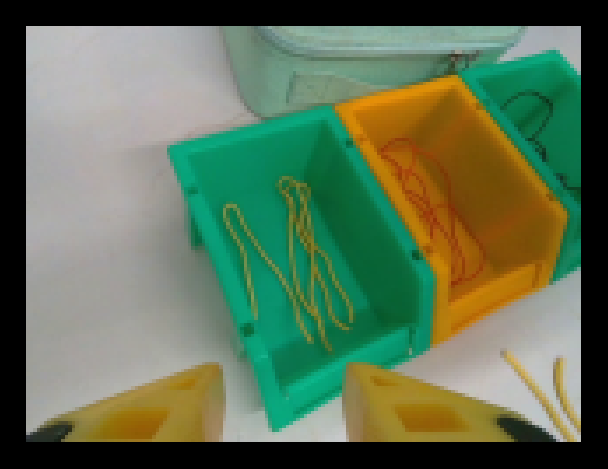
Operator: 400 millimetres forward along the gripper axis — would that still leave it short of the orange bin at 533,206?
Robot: No
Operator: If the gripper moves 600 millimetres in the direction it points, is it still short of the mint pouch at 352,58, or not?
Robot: No
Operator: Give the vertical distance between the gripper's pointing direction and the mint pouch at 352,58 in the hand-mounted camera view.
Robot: In the wrist camera image, the vertical offset of the mint pouch at 352,58 from the gripper's pointing line is 76 millimetres up.
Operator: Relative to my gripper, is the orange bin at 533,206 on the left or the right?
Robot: With respect to the fingers, the orange bin at 533,206 is located on the right.
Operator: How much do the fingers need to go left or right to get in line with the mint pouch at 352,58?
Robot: To line the gripper up with the mint pouch at 352,58, it needs to move 56 millimetres right.
